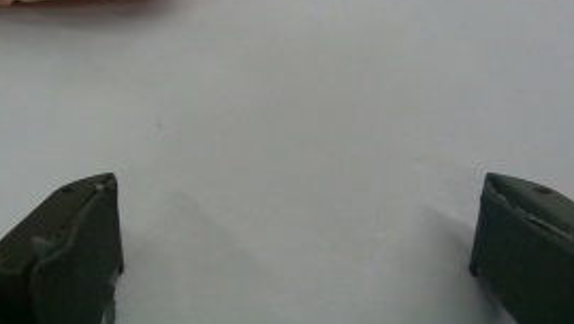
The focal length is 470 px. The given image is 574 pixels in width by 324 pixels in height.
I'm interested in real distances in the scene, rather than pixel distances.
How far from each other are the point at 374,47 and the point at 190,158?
7.4 cm

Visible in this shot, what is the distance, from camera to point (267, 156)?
0.452 feet

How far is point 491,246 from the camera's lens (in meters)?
0.094

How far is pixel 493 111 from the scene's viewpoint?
154mm

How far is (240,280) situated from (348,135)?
0.055m

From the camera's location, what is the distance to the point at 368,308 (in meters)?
0.121

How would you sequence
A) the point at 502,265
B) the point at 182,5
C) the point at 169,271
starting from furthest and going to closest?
1. the point at 182,5
2. the point at 169,271
3. the point at 502,265

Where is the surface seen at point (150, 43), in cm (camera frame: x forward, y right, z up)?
(15.4, -4.6, 4.0)

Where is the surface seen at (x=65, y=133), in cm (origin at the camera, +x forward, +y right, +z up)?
(13.4, -6.6, 0.9)

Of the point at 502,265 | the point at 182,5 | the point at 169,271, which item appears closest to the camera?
the point at 502,265

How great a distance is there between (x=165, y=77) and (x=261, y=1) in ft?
0.154

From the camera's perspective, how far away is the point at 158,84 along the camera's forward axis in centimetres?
14.5

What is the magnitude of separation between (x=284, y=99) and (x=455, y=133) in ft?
0.179

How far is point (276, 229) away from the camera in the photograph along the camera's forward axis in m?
0.128

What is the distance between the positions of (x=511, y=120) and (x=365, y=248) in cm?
6.7

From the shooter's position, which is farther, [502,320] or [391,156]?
[391,156]

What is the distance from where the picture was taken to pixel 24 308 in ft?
0.199

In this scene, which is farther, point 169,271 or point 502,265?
point 169,271

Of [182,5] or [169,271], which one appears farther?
[182,5]

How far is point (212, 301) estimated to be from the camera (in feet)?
0.384

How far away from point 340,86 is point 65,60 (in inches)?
3.55

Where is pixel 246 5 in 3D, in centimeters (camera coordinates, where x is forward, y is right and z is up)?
(16.7, -1.5, 5.6)

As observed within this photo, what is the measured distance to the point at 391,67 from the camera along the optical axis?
158mm
